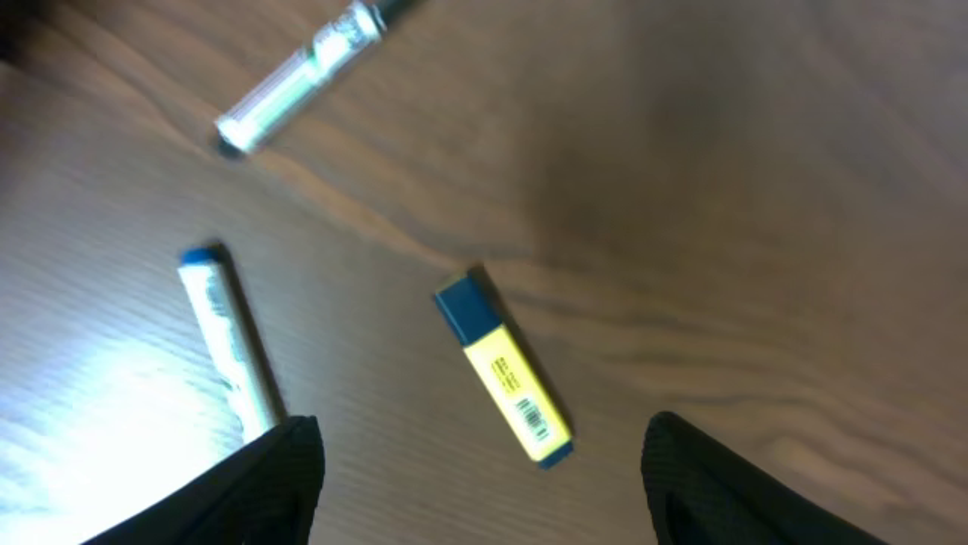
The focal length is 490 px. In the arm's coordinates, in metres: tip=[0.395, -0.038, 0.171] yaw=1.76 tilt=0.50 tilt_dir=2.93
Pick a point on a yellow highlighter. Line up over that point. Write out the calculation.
Yellow highlighter: at (507, 383)
Where the gripper would land: (411, 344)
Offset right in the picture ≈ 0.049 m
Offset up in the picture ≈ -0.020 m
Picture right, in the arm's axes = (cos(yaw), sin(yaw)) = (cos(1.76), sin(1.76)) = (-0.188, 0.982)
Picture up, in the arm's axes = (-sin(yaw), cos(yaw)) = (-0.982, -0.188)
Move = offset right · picture right + offset up · picture up = 0.049 · (-0.188, 0.982) + (-0.020) · (-0.982, -0.188) = (0.010, 0.052) m
Goal = tip + move = (0.395, -0.038) + (0.010, 0.052) = (0.405, 0.014) m
Distance to move = √(0.010² + 0.052²) = 0.053 m
Already lined up (within 0.02 m)? 0.053 ≥ 0.02, so no
